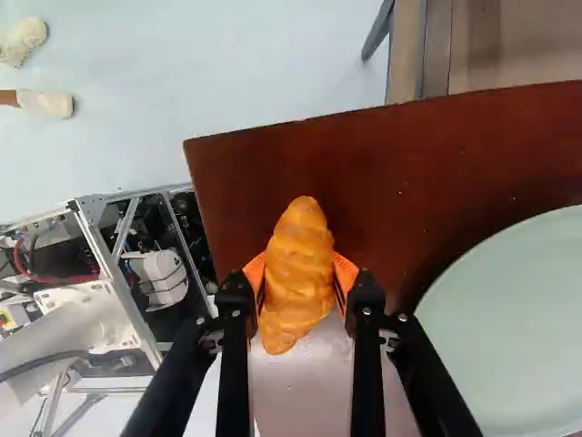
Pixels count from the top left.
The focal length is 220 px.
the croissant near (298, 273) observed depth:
0.16 m
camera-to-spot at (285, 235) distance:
0.16 m
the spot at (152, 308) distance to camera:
0.65 m
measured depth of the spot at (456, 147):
0.16 m
